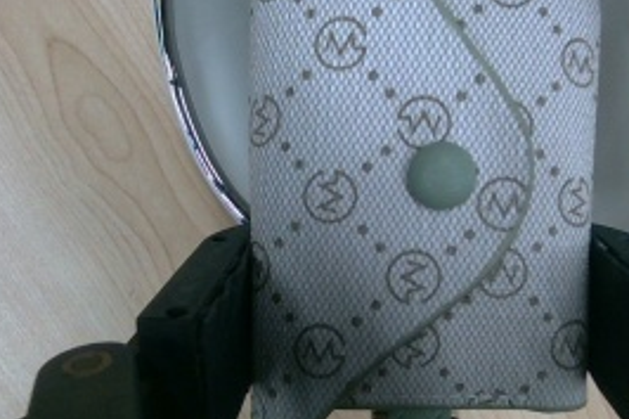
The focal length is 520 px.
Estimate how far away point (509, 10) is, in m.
0.08
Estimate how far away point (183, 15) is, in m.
0.11
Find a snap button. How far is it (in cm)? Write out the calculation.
Location: (424, 178)
Opposite edges: (405, 175), (476, 175)
Apparent span = 476 - 405 = 71 px
True span ≈ 1.0 cm
Depth = focal length × true span / apparent span = 520 × 1.0 / 71 = 7.3 cm
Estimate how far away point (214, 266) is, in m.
0.08
